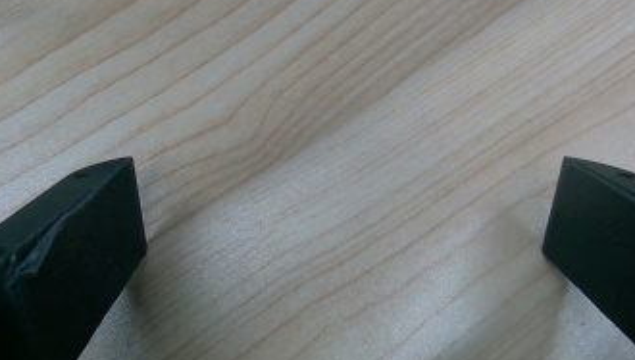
Give me the depth of the spot at (x=468, y=324).
[A] 187 millimeters
[B] 98 millimeters
Answer:
[B] 98 millimeters
The spot at (x=274, y=104) closer than the spot at (x=264, y=328)?
[A] Yes
[B] No
Answer:
[B] No
Which one is closer up, the spot at (x=549, y=343) or the spot at (x=91, y=2)?
[A] the spot at (x=91, y=2)
[B] the spot at (x=549, y=343)
Answer:
[B] the spot at (x=549, y=343)
Camera-to-spot at (x=508, y=139) range?
[A] 119 millimeters
[B] 543 millimeters
[C] 254 millimeters
[D] 1159 millimeters
Answer:
[A] 119 millimeters
